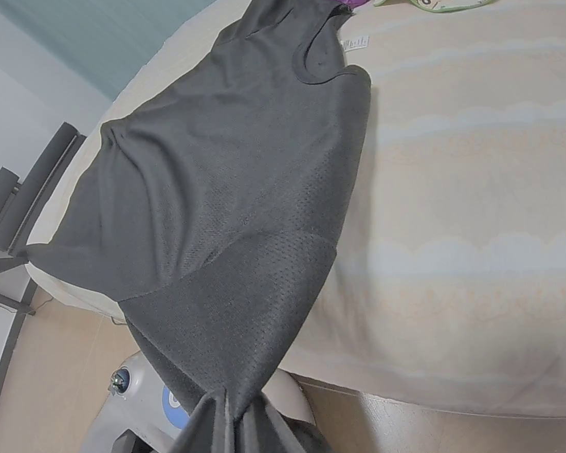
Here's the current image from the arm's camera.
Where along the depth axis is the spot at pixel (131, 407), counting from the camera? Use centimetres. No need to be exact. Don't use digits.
thirty-two centimetres

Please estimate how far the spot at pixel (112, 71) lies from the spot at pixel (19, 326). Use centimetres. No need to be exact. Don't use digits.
two hundred thirty-seven centimetres

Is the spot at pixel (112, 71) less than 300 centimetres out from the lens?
yes

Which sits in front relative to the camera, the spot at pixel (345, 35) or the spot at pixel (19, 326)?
the spot at pixel (345, 35)

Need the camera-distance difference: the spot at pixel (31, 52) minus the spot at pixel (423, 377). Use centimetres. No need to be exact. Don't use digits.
one hundred twenty-four centimetres

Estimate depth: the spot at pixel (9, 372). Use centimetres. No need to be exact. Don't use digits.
one hundred twenty-two centimetres

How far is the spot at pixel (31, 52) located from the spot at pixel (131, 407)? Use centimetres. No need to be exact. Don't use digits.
two hundred seventy-four centimetres

